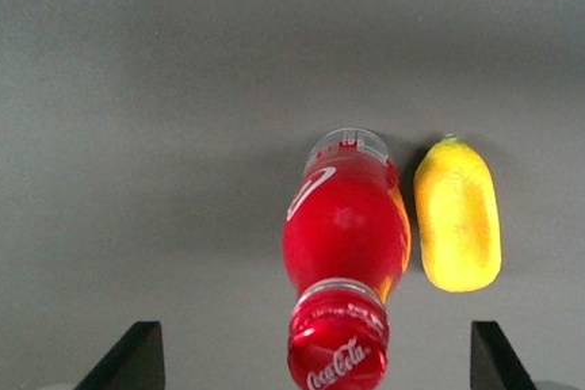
- Distance (the yellow lemon near column 455, row 199, the bottle near column 347, row 225): 100 mm
- the yellow lemon longest visible dimension: 83 mm
- the yellow lemon width, estimated: 41 mm
- the yellow lemon distance from lens: 265 mm
